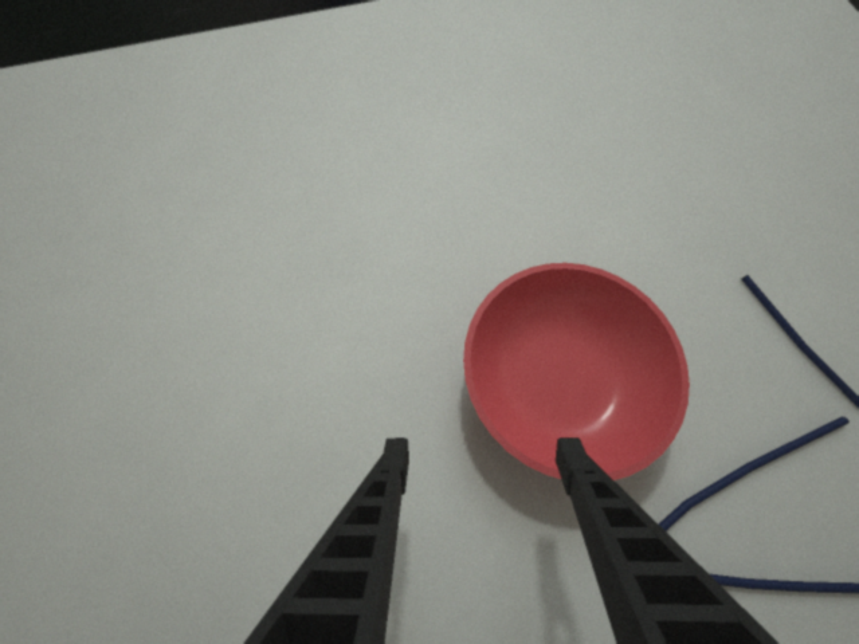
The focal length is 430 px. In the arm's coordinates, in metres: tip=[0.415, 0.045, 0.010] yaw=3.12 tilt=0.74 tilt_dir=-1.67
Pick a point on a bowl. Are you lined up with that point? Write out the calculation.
Bowl: at (576, 368)
Going straight down, the gripper lands at: (468, 455)
Offset right in the picture ~ 0.050 m
Offset up in the picture ~ 0.038 m
Picture right, in the arm's axes = (cos(yaw), sin(yaw)) = (cos(3.12), sin(3.12)) = (-1.000, 0.022)
Picture up, in the arm's axes = (-sin(yaw), cos(yaw)) = (-0.022, -1.000)
Move = offset right * picture right + offset up * picture up = 0.050 * (-1.000, 0.022) + 0.038 * (-0.022, -1.000) = (-0.051, -0.037) m
Goal = tip + move = (0.415, 0.045) + (-0.051, -0.037) = (0.364, 0.008) m
Length of the move = sqrt((-0.051)**2 + (-0.037)**2) = 0.063 m
Lined up (within 0.02 m)? 0.063 >= 0.02, so no
